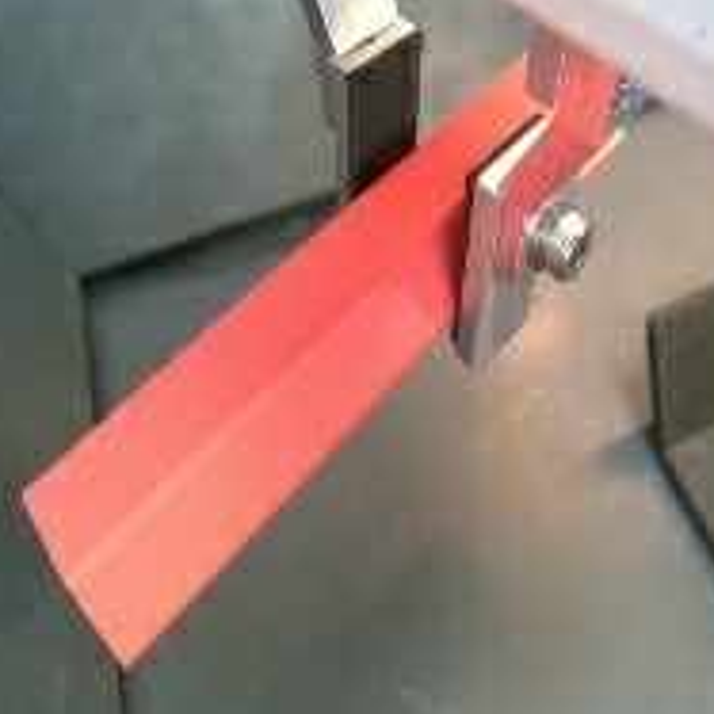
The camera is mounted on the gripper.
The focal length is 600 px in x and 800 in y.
Query: Is the surface at 66,185 farther from the camera than the surface at 379,127, or is it the other way around?
Result: the surface at 66,185
Query: What is the Euclidean distance between the surface at 66,185 and the surface at 150,601? Report lengths in millimeters.
Result: about 200 mm
Query: Distance to the surface at 59,441 exceeds distance to the surface at 227,528 by how much? Report lengths in millimeters.
Result: about 105 mm
